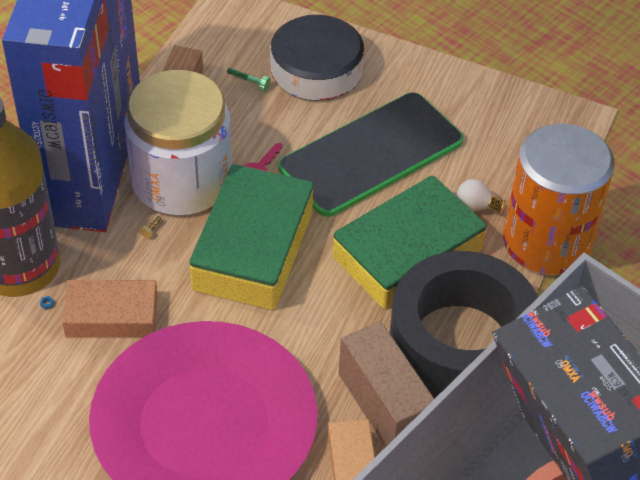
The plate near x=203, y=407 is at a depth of 1.064 meters.
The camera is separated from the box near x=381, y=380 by 1.027 meters.
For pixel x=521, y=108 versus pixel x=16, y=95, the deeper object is pixel x=521, y=108.
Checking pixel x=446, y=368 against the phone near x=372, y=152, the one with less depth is pixel x=446, y=368.
